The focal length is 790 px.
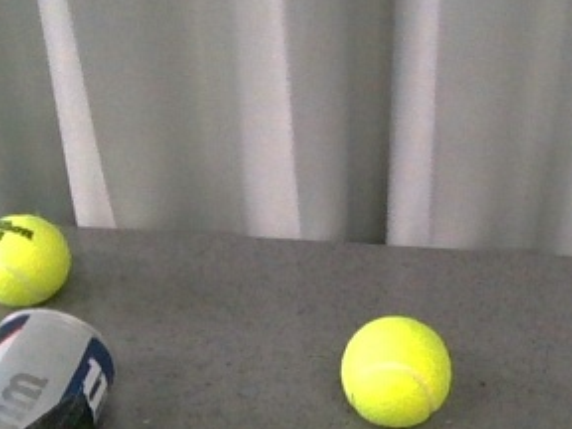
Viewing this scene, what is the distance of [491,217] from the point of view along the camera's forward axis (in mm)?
683

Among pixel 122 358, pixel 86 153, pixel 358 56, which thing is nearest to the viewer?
pixel 122 358

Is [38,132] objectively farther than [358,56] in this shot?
Yes

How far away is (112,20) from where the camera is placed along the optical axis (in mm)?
637

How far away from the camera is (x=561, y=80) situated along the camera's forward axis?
0.621m

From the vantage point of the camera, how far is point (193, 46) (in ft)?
2.166

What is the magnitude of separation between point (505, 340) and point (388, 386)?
145 millimetres

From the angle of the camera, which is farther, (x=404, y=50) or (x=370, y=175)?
(x=370, y=175)

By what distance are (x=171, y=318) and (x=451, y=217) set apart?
0.819 ft

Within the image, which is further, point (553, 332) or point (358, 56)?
point (358, 56)

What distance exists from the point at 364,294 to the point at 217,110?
0.205 metres

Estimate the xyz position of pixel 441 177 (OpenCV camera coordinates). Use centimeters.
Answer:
(12.9, -3.0, 64.7)

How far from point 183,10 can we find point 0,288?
0.257 meters

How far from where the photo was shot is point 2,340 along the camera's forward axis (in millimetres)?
469

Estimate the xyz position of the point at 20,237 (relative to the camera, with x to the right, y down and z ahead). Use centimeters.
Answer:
(-19.3, 1.7, 59.6)

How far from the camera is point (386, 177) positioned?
0.701m

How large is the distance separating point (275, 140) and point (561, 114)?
23.6 centimetres

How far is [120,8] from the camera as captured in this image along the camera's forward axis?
2.085 feet

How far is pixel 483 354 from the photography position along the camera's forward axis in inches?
21.57

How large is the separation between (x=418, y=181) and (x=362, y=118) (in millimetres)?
73

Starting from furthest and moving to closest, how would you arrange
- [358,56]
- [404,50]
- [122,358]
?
1. [358,56]
2. [404,50]
3. [122,358]

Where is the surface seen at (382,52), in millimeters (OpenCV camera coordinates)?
(78, -130, 639)

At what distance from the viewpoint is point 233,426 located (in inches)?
19.52
